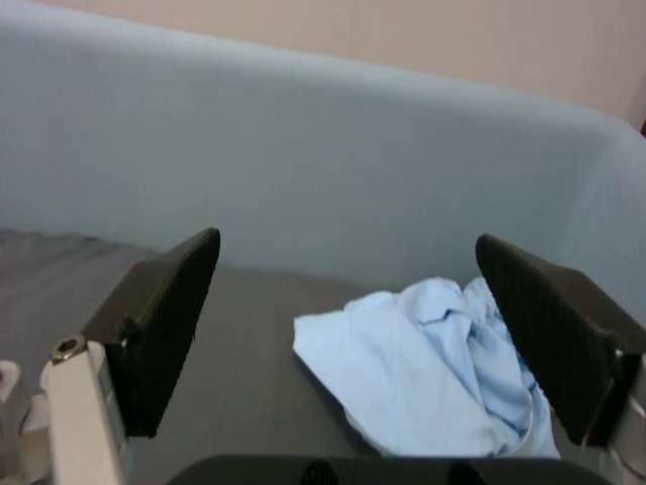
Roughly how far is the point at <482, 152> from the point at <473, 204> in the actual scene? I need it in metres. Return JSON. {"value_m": 0.089}
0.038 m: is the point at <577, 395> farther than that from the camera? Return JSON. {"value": true}
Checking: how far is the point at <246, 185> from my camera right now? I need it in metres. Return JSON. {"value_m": 0.734}
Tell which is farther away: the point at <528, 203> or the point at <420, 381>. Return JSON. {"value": "point at <528, 203>"}
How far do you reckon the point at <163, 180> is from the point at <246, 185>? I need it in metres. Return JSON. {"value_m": 0.187}
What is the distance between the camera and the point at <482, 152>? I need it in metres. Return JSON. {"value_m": 0.714}
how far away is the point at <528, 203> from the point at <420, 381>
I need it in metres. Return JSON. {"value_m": 0.505}
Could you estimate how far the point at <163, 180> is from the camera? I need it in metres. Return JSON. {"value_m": 0.731}
